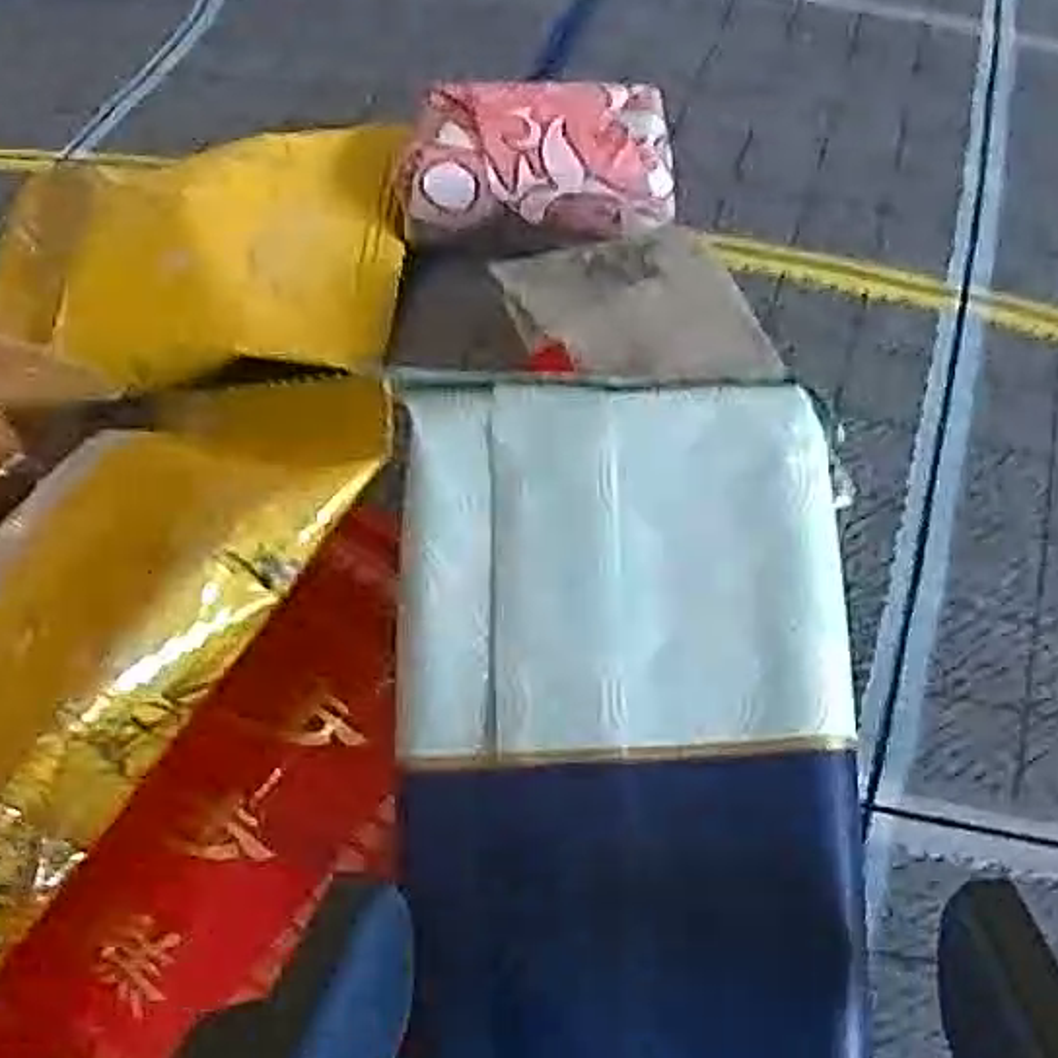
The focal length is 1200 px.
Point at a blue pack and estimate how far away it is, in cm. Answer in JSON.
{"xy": [634, 794], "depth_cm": 13.3}
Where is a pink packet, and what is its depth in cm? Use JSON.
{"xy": [547, 162], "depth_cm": 20.8}
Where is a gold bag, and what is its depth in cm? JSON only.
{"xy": [90, 677], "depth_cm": 13.2}
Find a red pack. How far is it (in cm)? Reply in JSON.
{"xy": [187, 911], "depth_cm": 14.0}
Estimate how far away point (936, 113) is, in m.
0.259
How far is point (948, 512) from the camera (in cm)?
19.3
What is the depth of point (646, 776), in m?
0.133
